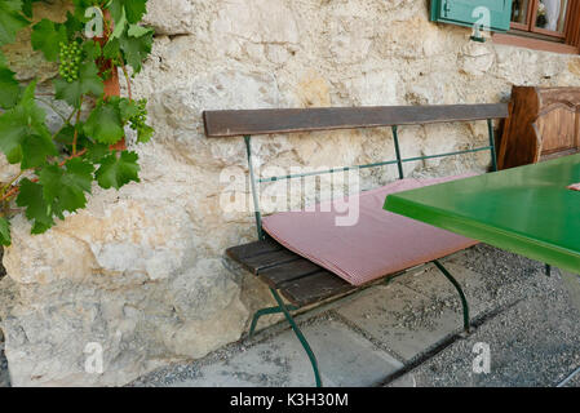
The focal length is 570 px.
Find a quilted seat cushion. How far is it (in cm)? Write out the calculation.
Position in the image: (366, 235)
Edge pixels: (265, 230), (474, 243)
Span in pixels = sqrt((474 - 265)**2 + (243 - 230)**2) = 209 px
Physical span ~ 85.9 cm
Distance = focal length * physical span / span in pixels = 570 * 85.9 / 209 = 234.3 cm
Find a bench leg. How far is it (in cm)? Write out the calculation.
Position in the image: (300, 336)
Edge pixels: (271, 288), (321, 386)
Span in pixels = sqrt((321 - 271)**2 + (386 - 288)**2) = 110 px
Physical span ~ 39.7 cm
Distance = focal length * physical span / span in pixels = 570 * 39.7 / 110 = 205.7 cm
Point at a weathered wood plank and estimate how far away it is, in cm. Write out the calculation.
Position in the image: (340, 119)
Edge pixels: (206, 124), (505, 111)
Span in pixels = sqrt((505 - 206)**2 + (124 - 111)**2) = 299 px
Physical span ~ 134.4 cm
Distance = focal length * physical span / span in pixels = 570 * 134.4 / 299 = 256.2 cm
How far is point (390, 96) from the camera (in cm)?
301.7
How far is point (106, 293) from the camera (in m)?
2.225
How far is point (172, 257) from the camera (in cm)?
233.6
